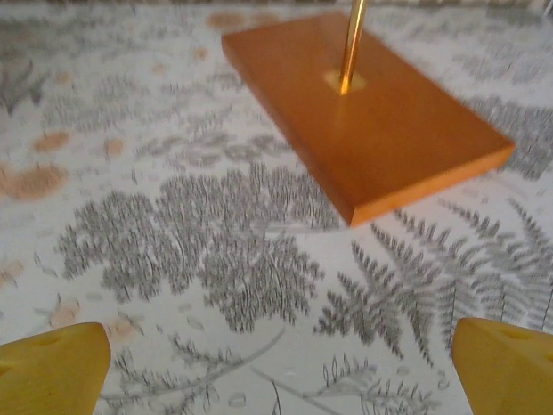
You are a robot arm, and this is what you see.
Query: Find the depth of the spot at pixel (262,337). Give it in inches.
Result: 6.3in
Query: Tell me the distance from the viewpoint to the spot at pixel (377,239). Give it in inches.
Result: 7.6in
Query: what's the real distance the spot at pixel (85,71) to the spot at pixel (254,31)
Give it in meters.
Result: 0.150m
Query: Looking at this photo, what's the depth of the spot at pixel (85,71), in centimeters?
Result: 29.5cm
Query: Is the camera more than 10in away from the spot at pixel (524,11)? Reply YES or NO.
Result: YES
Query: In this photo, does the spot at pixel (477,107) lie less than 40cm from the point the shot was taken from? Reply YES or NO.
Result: YES
